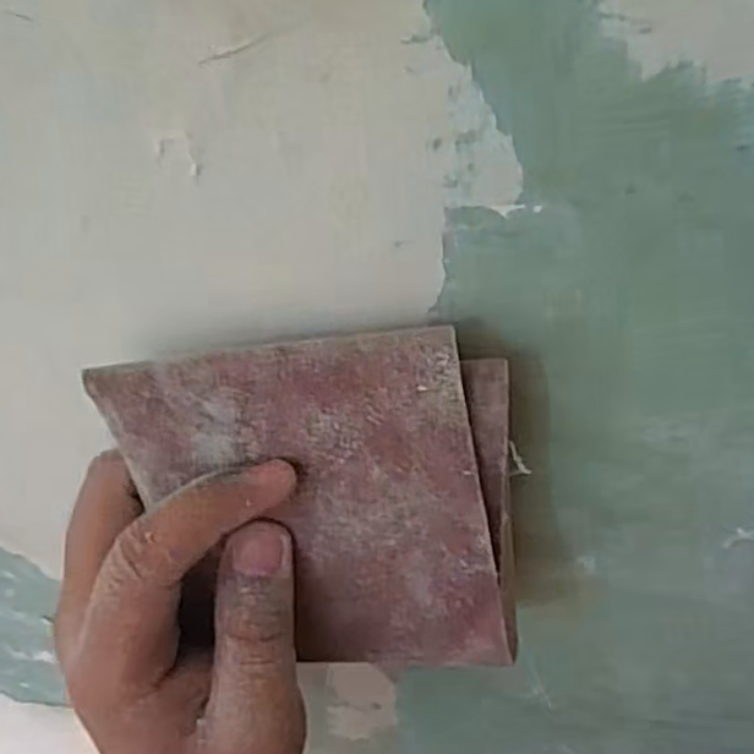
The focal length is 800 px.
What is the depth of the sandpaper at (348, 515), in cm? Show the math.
Opposite edges: (81, 379), (507, 379)
True size ~ 12.4 cm
Size in pixels = 507 - 81 = 426 px
Distance = focal length * true size / size in pixels = 800 * 12.4 / 426 = 23.3 cm
